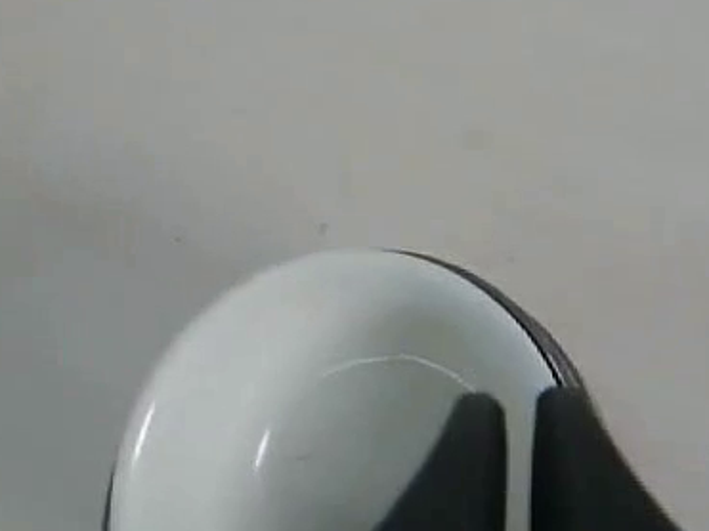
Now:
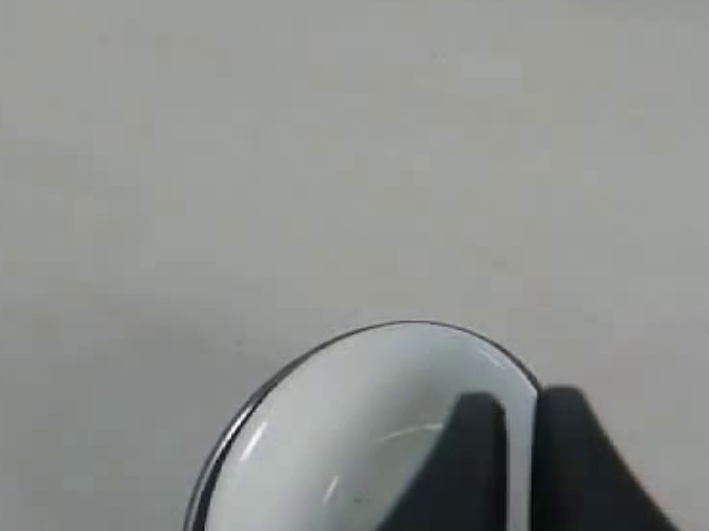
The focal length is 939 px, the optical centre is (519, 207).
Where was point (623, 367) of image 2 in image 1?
[640, 276]
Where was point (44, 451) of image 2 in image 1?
out of view
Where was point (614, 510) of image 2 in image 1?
on the gripper
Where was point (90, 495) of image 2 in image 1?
[2, 395]
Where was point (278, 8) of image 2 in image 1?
out of view
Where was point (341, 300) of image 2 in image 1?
[290, 166]
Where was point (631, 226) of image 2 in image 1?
[655, 85]
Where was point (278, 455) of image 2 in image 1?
[201, 407]
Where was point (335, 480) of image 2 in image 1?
[277, 432]
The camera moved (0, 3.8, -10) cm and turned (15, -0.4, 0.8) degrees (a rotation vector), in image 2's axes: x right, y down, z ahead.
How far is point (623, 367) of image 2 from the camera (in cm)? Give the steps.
Match in image 1: (640, 276)
Lens distortion: small
Without the rotation = (640, 276) rotated by (-15, 0.4, -0.8) degrees = (656, 532)
Parallax in y = 532 − 367 = 165 px
Pixels from centre = 532 − 207 = 325 px
Depth = (focal length × move down − pixels from centre × move ahead) / parallax = (939 × 3.8 − 325 × (-10)) / 165 = (3568.2 − (-3250)) / 165 = 6818.2 / 165 = 41.3 cm
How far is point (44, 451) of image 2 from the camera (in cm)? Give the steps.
Match in image 1: out of view, so can't triangulate
Depth by eye ≈ 47.6 cm
